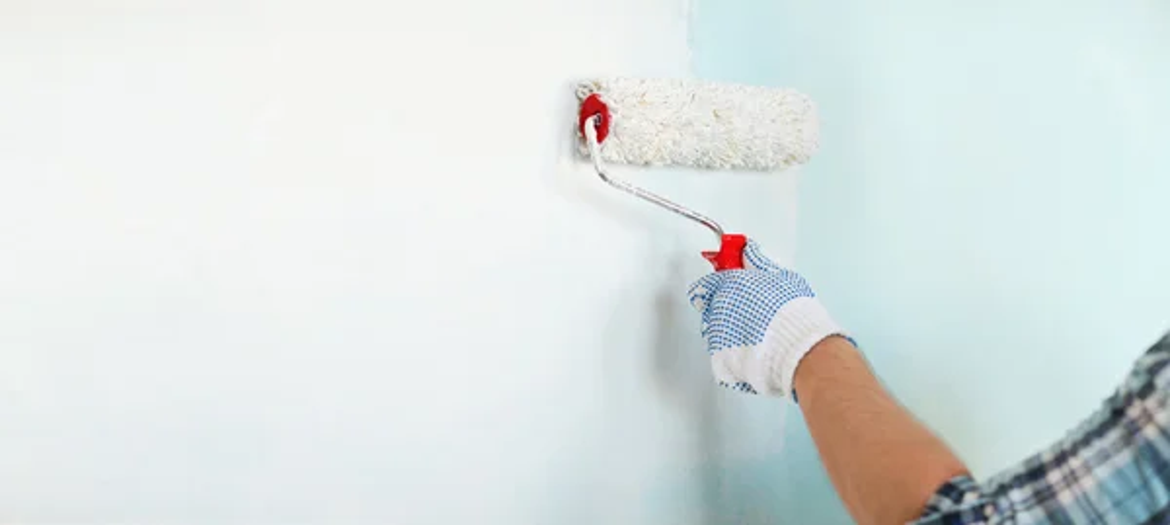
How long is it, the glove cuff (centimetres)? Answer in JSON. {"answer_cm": 8.2}
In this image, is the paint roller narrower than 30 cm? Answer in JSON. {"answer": true}
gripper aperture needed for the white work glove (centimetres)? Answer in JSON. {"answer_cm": 11.6}
